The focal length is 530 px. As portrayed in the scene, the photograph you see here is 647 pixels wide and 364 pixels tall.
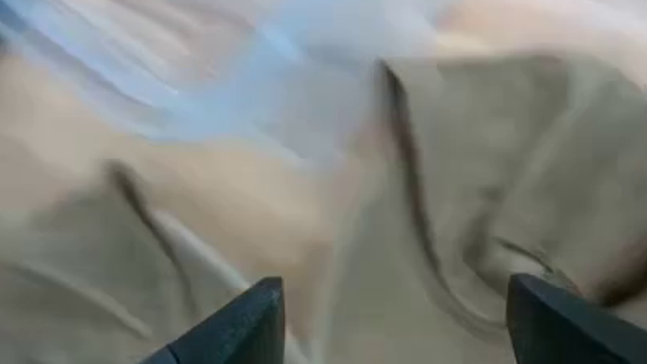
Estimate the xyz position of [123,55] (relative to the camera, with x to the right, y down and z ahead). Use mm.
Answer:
(-134, -85, 372)

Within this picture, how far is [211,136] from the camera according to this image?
33.8 centimetres

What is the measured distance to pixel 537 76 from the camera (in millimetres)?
286

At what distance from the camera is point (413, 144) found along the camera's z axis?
0.977ft

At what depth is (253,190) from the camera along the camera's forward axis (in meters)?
0.32

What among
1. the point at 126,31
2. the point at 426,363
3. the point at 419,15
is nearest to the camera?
the point at 426,363

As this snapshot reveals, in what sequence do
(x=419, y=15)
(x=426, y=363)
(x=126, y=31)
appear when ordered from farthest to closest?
(x=126, y=31) > (x=419, y=15) > (x=426, y=363)

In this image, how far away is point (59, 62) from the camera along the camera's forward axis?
0.39 m

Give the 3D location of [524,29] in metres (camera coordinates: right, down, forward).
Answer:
(0.113, -0.085, 0.294)

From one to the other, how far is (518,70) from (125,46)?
0.844ft

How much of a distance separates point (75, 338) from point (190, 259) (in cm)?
9.1

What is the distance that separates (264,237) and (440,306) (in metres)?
0.11

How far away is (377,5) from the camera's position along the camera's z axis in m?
0.32

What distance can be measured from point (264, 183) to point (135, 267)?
3.82 inches

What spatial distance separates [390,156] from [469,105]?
2.05 inches

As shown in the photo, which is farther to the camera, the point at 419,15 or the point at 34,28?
the point at 34,28

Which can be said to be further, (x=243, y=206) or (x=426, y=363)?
(x=243, y=206)

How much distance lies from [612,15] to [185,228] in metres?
0.27

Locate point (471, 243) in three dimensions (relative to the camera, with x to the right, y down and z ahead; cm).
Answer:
(7.9, 3.3, 27.6)

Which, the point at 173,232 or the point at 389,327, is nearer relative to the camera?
the point at 389,327

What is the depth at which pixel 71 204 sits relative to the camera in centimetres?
35.7

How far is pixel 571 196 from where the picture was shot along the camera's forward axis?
0.876 ft

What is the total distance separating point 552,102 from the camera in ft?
0.92
